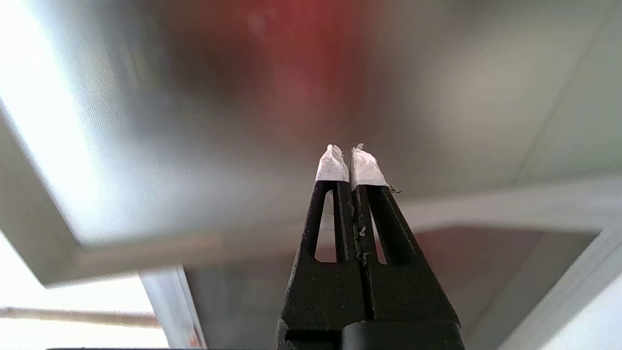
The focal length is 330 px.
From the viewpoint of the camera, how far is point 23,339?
1037 mm

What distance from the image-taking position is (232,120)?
0.761 feet

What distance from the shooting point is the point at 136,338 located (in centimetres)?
100.4

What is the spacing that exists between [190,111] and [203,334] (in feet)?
1.67

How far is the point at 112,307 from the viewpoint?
0.97 m

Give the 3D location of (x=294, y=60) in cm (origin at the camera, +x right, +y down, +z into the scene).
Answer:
(-1.1, -7.7, 22.6)

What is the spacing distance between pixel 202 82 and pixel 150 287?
414mm

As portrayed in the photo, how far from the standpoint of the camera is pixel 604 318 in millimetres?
473

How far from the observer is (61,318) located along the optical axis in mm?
990

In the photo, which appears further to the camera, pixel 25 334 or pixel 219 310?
pixel 25 334

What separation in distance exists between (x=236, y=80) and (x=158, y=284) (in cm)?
41.0

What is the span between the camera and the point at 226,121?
23.2 centimetres

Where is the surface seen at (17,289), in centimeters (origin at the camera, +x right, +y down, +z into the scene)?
(-80.8, 31.4, 93.5)

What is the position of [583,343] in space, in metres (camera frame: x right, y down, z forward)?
(0.424, 0.262, 0.504)

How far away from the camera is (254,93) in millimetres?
228

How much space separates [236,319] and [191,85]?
0.46m

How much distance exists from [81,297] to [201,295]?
644mm

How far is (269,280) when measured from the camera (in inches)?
19.59

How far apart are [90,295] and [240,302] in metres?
0.65
